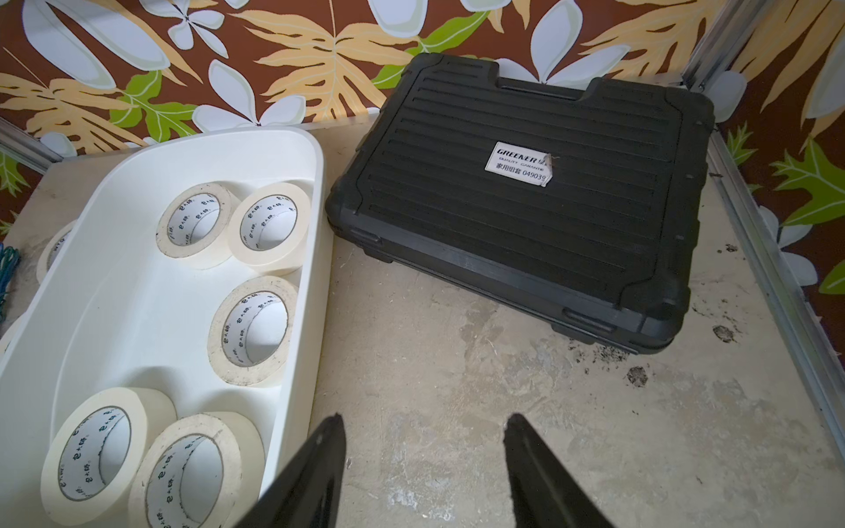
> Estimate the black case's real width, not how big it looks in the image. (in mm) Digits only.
358
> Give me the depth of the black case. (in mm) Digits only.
292
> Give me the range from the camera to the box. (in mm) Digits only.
306
